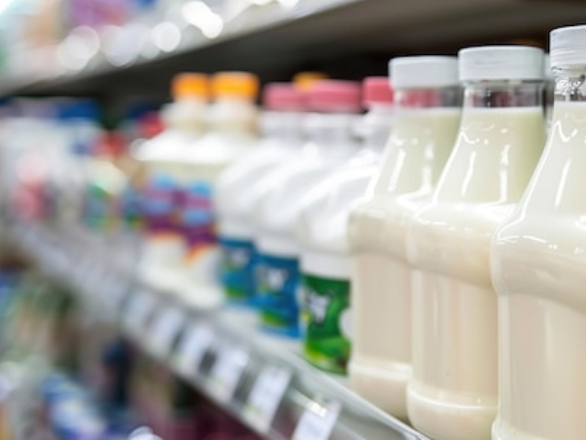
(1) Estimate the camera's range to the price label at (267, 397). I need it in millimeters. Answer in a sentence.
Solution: It's about 923 mm away.
